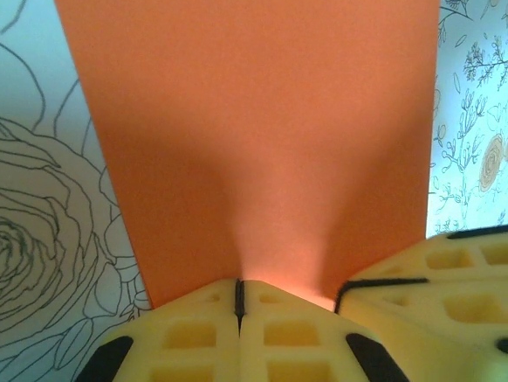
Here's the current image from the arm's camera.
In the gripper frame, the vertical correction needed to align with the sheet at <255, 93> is 5 centimetres up.
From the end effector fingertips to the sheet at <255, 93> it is 5 centimetres.
